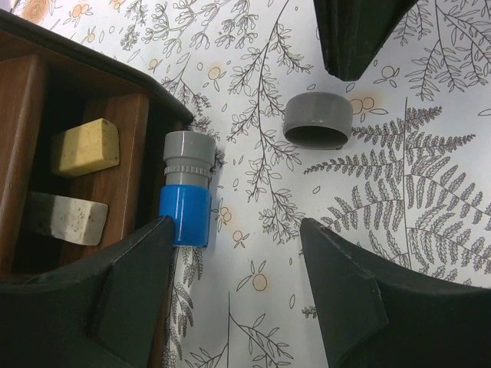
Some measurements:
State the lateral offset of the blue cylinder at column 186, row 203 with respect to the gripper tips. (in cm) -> 2.6 centimeters to the left, more or less.
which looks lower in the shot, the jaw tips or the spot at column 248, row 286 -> The spot at column 248, row 286 is lower in the shot.
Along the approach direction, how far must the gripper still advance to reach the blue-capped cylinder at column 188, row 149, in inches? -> 1.4 inches or so.
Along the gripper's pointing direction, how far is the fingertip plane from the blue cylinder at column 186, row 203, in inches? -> 0.5 inches or so.
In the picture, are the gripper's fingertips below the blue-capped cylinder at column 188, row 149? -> Yes.
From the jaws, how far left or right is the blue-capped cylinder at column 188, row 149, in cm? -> About 2.6 centimeters to the left, I think.
